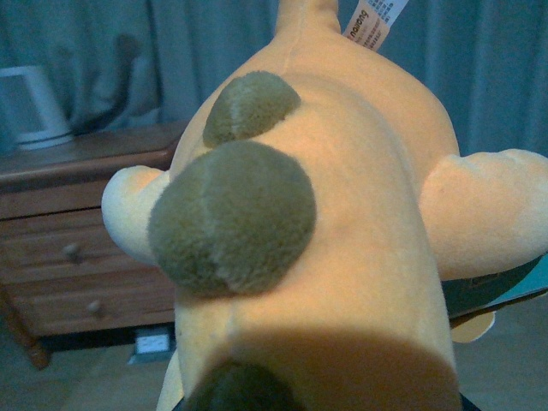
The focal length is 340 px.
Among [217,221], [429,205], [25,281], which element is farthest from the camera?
[25,281]

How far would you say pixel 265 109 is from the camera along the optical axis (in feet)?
0.231

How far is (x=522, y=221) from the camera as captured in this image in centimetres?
10.6

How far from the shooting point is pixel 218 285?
0.201 feet

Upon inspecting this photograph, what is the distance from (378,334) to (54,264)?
33.60 inches

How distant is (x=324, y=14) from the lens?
16.5cm

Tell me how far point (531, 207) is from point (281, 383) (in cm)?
9.8

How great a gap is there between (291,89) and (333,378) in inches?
2.32

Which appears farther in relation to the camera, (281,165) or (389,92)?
(389,92)

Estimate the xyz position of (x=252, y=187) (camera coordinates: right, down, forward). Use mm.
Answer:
(-4, -4, 61)

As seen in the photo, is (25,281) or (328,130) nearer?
(328,130)

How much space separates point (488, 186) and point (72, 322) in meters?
0.948

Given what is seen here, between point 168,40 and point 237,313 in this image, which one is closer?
point 237,313

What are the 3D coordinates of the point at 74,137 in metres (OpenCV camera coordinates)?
(-0.519, -0.187, 0.878)

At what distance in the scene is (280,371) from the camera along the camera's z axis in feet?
0.200

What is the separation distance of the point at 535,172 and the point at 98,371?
0.953 m

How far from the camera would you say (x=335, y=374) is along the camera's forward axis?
6.1 centimetres

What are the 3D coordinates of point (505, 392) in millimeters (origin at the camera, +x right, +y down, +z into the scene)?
(452, 358, 659)

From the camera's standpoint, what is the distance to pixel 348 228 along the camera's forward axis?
69mm

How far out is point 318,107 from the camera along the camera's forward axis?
0.077 m

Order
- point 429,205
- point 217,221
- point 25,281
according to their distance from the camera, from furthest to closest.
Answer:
point 25,281 > point 429,205 > point 217,221

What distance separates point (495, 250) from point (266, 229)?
8.6cm

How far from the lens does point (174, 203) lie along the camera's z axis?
6.4 cm
